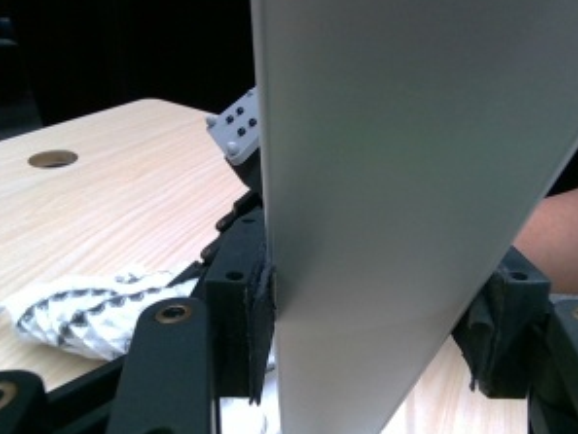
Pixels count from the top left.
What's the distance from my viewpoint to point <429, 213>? 66 millimetres
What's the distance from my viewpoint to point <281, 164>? 66 millimetres
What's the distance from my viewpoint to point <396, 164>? 61 millimetres
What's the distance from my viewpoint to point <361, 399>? 138 millimetres
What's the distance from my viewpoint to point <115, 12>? 1338 millimetres
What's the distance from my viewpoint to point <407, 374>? 110 millimetres
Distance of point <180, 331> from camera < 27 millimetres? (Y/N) N
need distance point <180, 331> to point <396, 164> 41 millimetres
